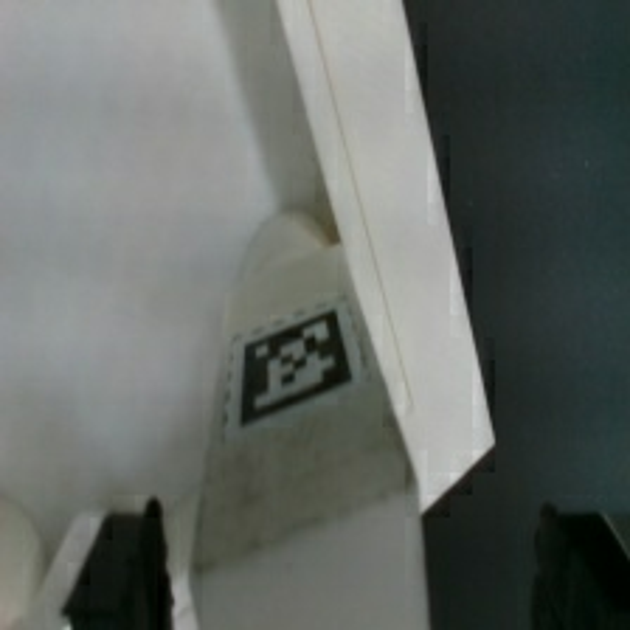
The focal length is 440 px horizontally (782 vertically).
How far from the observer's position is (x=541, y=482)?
17.9 cm

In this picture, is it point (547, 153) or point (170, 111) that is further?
point (547, 153)

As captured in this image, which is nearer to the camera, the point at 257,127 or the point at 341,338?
the point at 341,338

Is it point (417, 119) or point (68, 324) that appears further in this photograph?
point (68, 324)

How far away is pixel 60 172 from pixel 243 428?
0.091 metres

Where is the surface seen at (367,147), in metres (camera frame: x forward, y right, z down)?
(0.116, 0.012, -0.024)

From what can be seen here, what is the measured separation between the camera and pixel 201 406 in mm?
151

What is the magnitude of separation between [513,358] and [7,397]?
175 millimetres

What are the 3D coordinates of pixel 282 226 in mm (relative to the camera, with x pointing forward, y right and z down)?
(135, -11, -14)

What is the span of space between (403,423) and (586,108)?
0.090 meters

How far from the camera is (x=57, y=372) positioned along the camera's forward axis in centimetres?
14.3

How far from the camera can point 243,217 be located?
0.141m

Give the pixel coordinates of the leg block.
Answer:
[282, 479]

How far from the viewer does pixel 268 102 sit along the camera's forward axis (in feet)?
0.445

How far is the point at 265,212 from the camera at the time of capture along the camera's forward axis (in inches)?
5.58

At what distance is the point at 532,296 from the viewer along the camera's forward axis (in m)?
0.163

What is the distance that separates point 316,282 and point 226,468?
4.4cm

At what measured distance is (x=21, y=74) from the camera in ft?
0.414
